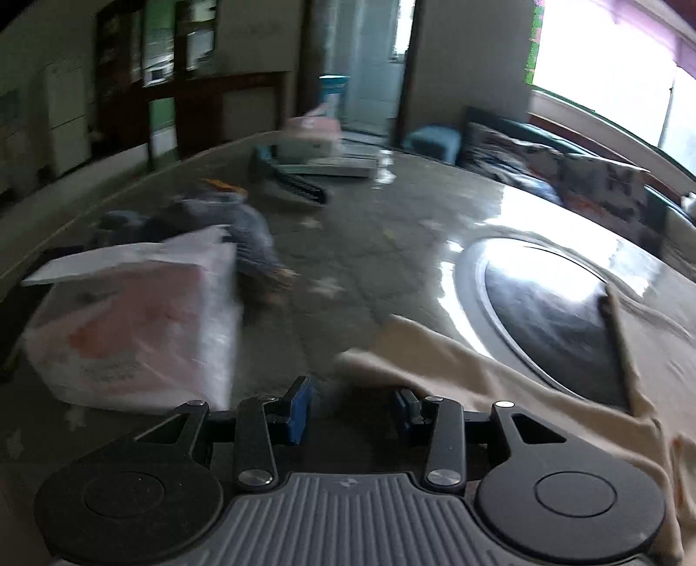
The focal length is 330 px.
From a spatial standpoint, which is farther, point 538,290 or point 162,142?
point 162,142

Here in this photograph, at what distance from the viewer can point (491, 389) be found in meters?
0.177

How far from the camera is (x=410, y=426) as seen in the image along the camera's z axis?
0.095 meters

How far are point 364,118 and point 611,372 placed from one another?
14.817 ft

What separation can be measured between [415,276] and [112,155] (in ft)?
13.462

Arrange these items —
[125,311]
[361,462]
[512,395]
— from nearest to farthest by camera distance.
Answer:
1. [125,311]
2. [361,462]
3. [512,395]

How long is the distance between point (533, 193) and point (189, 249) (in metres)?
1.758

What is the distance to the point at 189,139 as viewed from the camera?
233.9cm

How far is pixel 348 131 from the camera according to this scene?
12.063 ft

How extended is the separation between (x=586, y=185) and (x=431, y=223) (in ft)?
6.021

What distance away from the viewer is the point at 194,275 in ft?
0.439

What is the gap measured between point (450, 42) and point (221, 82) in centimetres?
165.6

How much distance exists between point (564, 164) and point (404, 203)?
1.805 meters

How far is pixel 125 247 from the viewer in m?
0.144

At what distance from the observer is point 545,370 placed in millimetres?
207

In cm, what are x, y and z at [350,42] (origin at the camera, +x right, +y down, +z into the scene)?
(1.3, -349.8, 321.0)

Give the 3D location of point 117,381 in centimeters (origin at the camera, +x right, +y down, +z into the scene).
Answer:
(-12.3, 4.1, 13.4)

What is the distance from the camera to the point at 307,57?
187.3 cm

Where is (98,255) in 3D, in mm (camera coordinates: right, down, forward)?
(-139, -27, 135)

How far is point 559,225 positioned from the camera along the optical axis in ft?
1.397

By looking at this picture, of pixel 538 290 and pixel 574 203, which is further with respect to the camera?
pixel 574 203

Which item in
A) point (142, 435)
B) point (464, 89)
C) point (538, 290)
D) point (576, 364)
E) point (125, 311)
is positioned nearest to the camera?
point (142, 435)

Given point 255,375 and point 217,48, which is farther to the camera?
point 217,48
